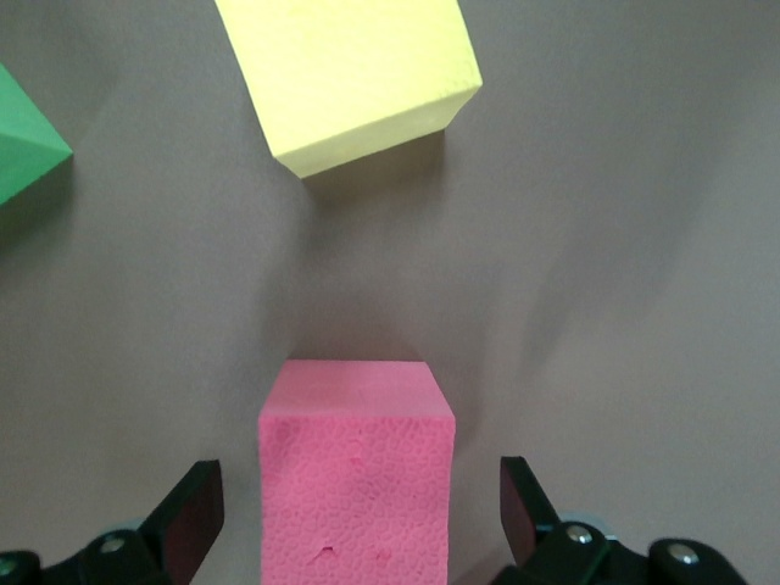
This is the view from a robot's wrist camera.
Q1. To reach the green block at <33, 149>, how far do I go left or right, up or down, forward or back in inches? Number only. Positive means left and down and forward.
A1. [+4.4, -4.3, +0.3]

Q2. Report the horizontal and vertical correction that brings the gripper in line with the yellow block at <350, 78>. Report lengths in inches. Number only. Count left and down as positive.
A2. [+0.0, -4.7]

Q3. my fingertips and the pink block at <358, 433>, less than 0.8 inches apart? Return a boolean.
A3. False

